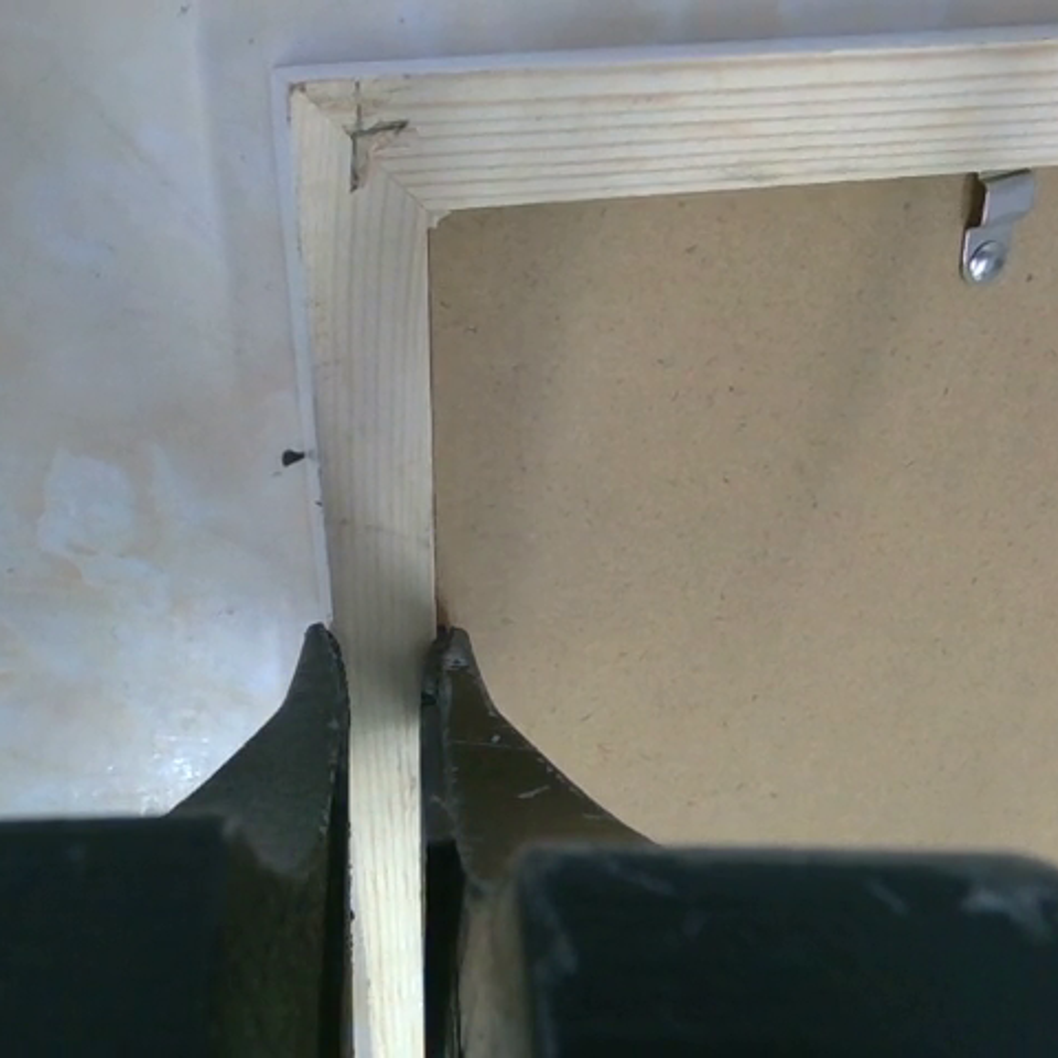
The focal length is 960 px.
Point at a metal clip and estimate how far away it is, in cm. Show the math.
Location: (1008, 188)
Endpoints: (984, 283), (1008, 173)
Apparent size = √((1008 - 984)² + (283 - 173)²) = 113 px
Physical size ≈ 1.5 cm
Distance = focal length × physical size / apparent size = 960 × 1.5 / 113 = 12.7 cm
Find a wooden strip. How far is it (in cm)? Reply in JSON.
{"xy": [358, 225], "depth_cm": 12.3}
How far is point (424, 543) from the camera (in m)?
0.144
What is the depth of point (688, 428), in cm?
14.5
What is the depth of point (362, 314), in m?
0.128
